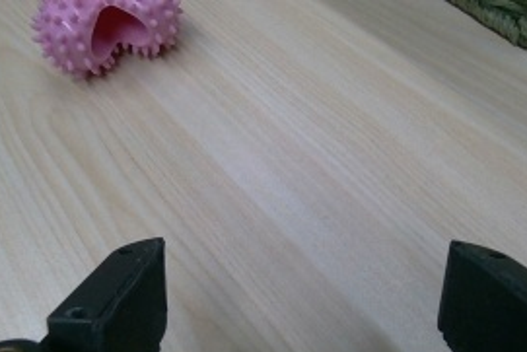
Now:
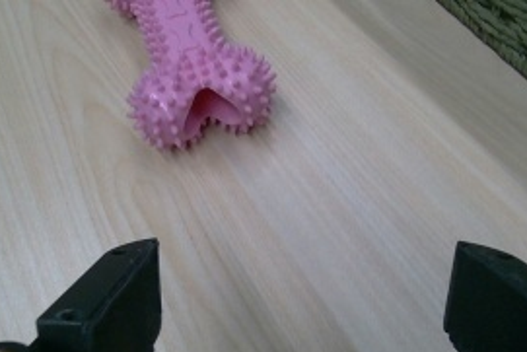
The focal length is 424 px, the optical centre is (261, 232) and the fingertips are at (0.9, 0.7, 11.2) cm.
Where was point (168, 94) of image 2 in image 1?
[69, 10]
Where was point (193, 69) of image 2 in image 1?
out of view
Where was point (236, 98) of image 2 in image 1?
[139, 11]
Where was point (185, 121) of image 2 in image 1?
[92, 39]
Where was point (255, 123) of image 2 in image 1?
[165, 42]
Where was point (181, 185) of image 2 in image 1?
[98, 109]
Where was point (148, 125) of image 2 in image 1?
[54, 45]
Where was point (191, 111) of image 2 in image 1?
[97, 30]
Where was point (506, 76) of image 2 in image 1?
out of view
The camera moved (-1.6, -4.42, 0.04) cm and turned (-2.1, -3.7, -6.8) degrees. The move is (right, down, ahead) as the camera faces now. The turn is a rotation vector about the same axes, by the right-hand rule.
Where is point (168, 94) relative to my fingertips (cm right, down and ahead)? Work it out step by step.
Same point in image 1: (69, 10)
Lens distortion: small
Without the rotation = (69, 10) rotated by (2.1, 3.7, 6.8) degrees = (126, -24)
Disparity in y = -24 - 94 = -118 px
Pixels from centre = -24 - 232 = -256 px
Depth = (focal length * move down - pixels from centre * move ahead) / disparity = (424 * (-4.42) - (-256) * 0.04) / (-118) = (-1874.08 - (-10.24)) / (-118) = -1863.84 / (-118) = 15.8 cm
Right of the camera = (x - centre x) * depth / focal length = (168 - 261) * 15.8 / 424 = -3.5 cm
Down from the camera = (y - centre y) * depth / focal length = (94 - 232) * 15.8 / 424 = -5.1 cm
From the fingertips = (right, down, depth) - fingertips = (-3.5, -5.1, 15.8) - (0.9, 0.7, 11.2) = (-4.4, -5.8, 4.6) cm
Is that point where the fingertips would close? no
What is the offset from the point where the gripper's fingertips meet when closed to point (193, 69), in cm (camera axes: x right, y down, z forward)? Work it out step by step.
Same point in image 1: out of view, so can't triangulate
Estimated depth ~ 16.3 cm
Right of the camera = (x - centre x) * depth / focal length = (193 - 261) * 16.3 / 424 = -2.6 cm
Down from the camera = (y - centre y) * depth / focal length = (69 - 232) * 16.3 / 424 = -6.3 cm
From the fingertips = (right, down, depth) - fingertips = (-2.6, -6.3, 16.3) - (0.9, 0.7, 11.2) = (-3.5, -7.0, 5.1) cm
Is that point where the fingertips would close? no
